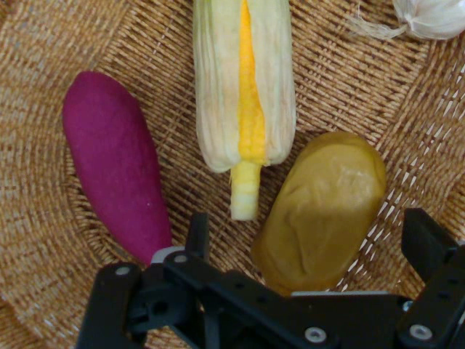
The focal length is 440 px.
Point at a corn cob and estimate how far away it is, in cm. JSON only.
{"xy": [243, 87], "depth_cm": 22.2}
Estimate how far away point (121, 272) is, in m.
0.130
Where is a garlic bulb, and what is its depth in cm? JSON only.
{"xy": [429, 14], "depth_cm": 22.2}
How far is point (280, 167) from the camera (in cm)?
26.9
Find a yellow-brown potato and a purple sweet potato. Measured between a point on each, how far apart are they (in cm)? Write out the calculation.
Yellow-brown potato: at (327, 211), depth ≈ 21.0 cm
Purple sweet potato: at (117, 167), depth ≈ 23.6 cm
Gap in the image plane ≈ 10.9 cm
Depth gap = 23.6 - 21.0 = 2.6 cm
Total distance = √(gap in the image plane² + depth gap²) = √(10.9² + 2.6²) = 11.2 cm
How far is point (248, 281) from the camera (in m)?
0.117
